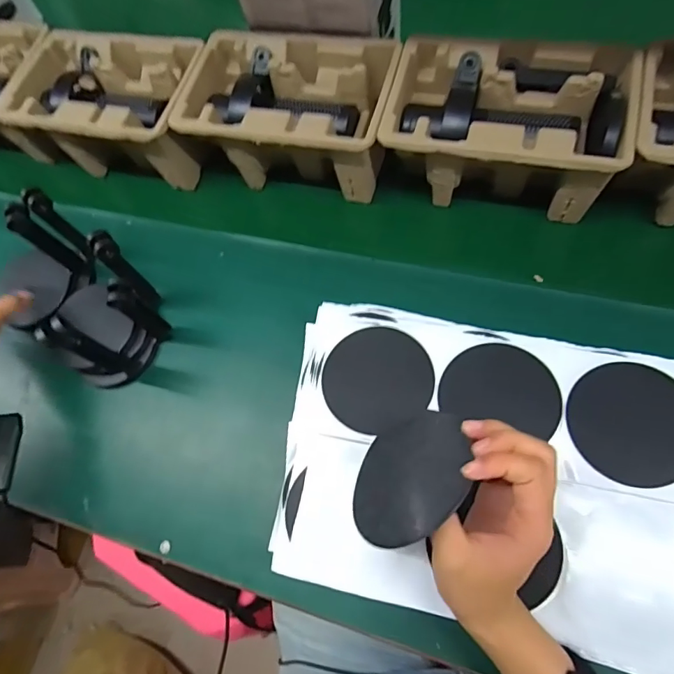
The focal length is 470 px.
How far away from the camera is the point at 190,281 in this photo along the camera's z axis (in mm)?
545

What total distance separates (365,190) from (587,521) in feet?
1.275

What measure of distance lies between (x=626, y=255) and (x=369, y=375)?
1.109 feet

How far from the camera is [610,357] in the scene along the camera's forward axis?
1.276ft

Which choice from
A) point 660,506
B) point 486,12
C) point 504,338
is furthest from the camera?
point 486,12

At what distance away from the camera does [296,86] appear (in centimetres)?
53.1

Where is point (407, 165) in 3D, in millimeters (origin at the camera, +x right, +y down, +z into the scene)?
(83, -202, 559)

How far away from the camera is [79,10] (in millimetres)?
1126

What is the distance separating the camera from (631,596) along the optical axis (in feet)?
1.129

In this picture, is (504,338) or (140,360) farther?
(140,360)

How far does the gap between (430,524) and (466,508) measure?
0.078m

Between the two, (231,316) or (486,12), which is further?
(486,12)

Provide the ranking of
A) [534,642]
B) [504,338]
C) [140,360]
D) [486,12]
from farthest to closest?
[486,12], [140,360], [504,338], [534,642]

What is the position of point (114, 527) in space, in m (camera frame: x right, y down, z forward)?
(-0.216, 0.185, 0.462)

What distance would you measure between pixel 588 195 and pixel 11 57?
0.692m

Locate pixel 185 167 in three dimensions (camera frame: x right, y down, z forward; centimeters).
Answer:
(-18.7, -21.0, 58.8)

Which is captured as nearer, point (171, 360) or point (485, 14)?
point (171, 360)

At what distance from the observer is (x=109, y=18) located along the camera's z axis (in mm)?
1203

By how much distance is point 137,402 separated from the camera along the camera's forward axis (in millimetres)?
507

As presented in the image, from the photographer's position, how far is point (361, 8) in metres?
0.502

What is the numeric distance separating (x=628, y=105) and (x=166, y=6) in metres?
1.289

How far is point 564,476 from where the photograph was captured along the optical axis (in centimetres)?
36.0

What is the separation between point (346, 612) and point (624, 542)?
0.744 ft
